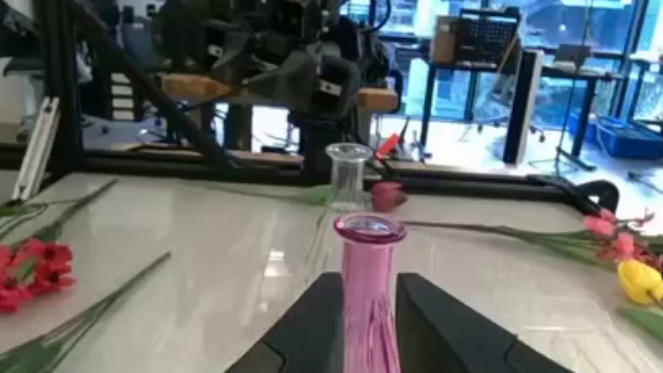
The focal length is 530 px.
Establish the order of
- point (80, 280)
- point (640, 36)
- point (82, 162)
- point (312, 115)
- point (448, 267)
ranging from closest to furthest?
point (80, 280)
point (448, 267)
point (312, 115)
point (82, 162)
point (640, 36)

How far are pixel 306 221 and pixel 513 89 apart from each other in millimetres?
4694

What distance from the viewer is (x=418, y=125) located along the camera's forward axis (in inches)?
200.65

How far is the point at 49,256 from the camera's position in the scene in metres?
0.46

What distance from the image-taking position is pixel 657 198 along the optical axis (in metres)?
3.76

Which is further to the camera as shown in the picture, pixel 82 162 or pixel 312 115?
pixel 82 162

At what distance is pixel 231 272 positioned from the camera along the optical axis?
519mm

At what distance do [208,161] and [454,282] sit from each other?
434 millimetres

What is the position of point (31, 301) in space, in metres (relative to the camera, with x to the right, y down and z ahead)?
(-0.254, 0.098, 0.440)

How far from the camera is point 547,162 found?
4.72 m

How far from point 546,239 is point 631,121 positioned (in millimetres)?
5083

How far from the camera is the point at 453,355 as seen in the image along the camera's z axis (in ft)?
0.23

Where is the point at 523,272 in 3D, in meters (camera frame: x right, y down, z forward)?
(0.203, 0.091, 0.553)

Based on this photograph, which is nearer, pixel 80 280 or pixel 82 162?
pixel 80 280

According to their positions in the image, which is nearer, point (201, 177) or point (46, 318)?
point (46, 318)

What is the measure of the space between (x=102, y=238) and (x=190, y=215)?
0.11 m

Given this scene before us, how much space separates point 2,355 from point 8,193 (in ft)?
1.31

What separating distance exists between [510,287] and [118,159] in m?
0.60

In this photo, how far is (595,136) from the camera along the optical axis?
16.587 ft

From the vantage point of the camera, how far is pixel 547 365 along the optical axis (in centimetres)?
6.6

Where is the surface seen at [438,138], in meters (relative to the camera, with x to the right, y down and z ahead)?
(1.032, -0.460, 5.131)

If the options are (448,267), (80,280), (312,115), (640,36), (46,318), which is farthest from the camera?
(640,36)

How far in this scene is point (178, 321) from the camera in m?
0.43
